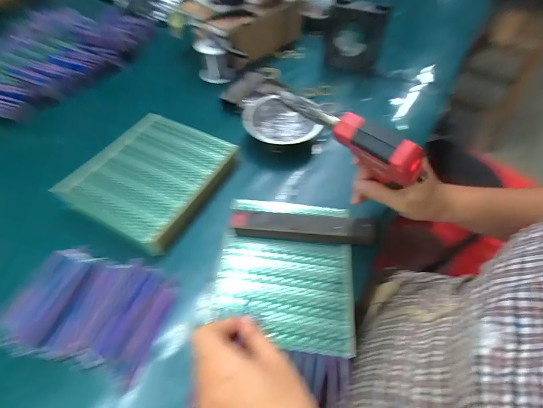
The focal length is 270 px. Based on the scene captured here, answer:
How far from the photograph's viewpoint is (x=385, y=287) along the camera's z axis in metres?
0.42

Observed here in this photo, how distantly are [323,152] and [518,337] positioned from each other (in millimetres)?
335

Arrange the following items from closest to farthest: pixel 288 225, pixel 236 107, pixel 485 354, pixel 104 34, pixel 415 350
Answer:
pixel 485 354, pixel 415 350, pixel 288 225, pixel 236 107, pixel 104 34

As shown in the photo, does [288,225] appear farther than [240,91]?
No

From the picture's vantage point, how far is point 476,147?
1.81m

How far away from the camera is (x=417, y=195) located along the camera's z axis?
1.001 feet

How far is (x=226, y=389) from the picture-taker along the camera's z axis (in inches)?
7.46

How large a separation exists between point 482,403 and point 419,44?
1.08 metres

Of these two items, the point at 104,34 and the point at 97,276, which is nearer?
the point at 97,276

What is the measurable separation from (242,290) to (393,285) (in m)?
0.24

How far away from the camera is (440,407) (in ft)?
0.78

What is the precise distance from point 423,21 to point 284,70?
23.99 inches

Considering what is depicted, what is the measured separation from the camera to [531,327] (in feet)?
0.59

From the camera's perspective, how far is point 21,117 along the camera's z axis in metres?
0.50

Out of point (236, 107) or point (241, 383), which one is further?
point (236, 107)

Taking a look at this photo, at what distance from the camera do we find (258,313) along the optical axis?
0.32 m

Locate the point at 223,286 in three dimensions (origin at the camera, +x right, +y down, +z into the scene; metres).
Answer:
(-0.058, 0.101, 0.335)

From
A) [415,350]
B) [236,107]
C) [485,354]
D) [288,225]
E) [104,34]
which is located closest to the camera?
[485,354]

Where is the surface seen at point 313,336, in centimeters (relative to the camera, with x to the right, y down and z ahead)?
(4.6, 14.7, 30.5)

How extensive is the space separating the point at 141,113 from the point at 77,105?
4.51 inches

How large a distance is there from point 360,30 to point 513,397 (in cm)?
59.3

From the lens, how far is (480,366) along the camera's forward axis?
0.19 metres

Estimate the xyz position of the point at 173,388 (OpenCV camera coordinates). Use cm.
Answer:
(-10.1, 19.1, 28.3)
